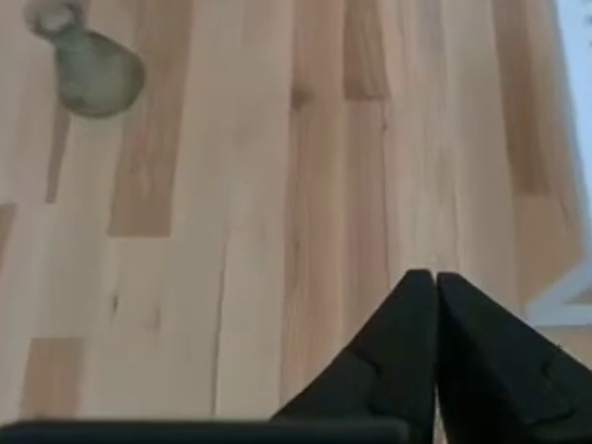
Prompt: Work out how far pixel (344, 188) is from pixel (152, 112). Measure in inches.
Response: 6.7 inches

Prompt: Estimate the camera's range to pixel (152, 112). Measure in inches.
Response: 20.2 inches

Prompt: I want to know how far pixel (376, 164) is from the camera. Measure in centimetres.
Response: 48.0 centimetres

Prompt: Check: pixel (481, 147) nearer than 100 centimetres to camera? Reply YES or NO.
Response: YES

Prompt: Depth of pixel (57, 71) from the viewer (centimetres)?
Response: 49.7 centimetres

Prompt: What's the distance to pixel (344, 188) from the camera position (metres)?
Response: 0.476 metres

